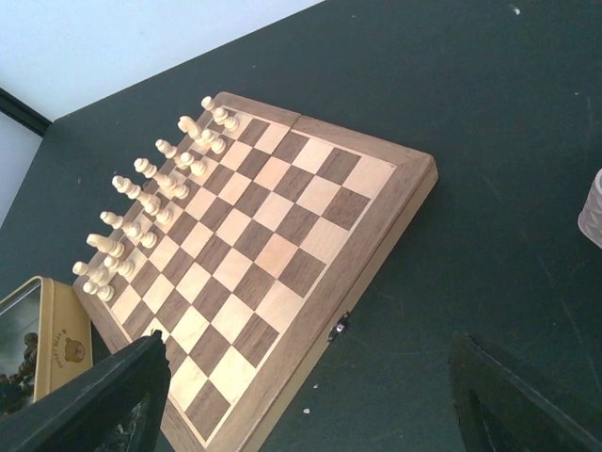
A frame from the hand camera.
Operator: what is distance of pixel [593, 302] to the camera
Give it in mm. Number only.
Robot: 214
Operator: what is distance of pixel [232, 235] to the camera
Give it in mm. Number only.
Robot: 334
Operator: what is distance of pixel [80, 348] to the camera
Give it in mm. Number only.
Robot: 378
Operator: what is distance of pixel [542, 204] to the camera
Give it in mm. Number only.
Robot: 250
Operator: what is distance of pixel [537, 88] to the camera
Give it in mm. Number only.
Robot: 288
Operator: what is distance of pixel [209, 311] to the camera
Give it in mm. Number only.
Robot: 308
